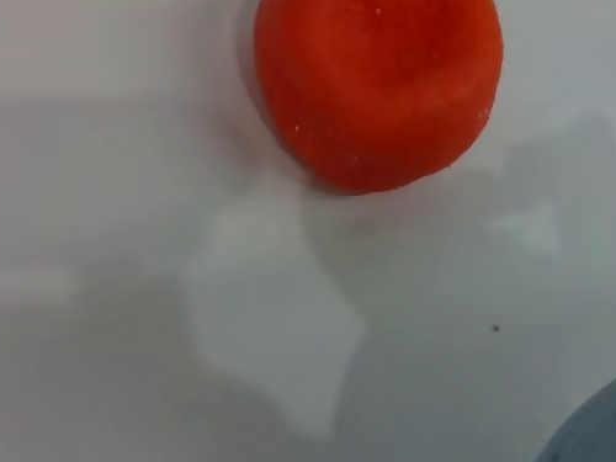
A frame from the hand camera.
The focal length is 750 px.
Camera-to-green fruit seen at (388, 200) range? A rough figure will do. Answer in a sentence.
I can't answer that: there isn't a green fruit in the photo.
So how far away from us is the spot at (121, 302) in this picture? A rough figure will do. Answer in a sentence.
The estimated depth of the spot at (121, 302) from the camera is 23 centimetres.
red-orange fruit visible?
yes
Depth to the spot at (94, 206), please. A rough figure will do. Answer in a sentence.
The z-distance from the camera to the spot at (94, 206) is 24 centimetres.
